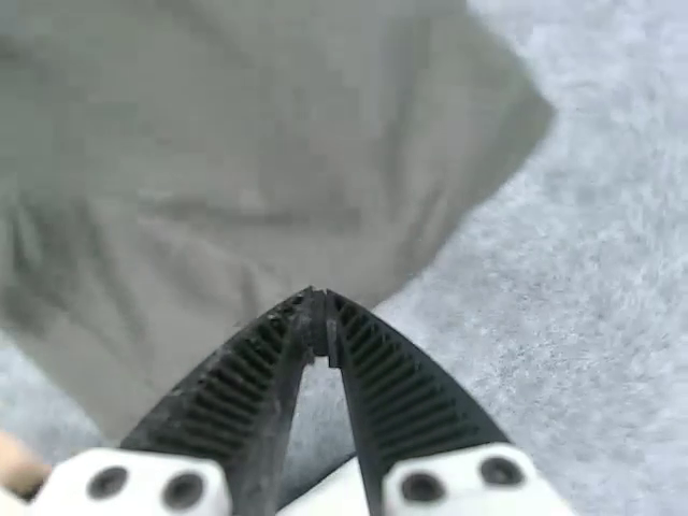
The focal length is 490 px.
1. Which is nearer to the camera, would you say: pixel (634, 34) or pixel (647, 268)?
pixel (634, 34)
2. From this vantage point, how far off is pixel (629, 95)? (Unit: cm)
19.8 cm
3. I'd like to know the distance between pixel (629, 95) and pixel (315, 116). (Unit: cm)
12.8 cm
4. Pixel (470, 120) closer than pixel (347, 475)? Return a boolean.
true
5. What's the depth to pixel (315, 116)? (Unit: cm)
18.2 cm
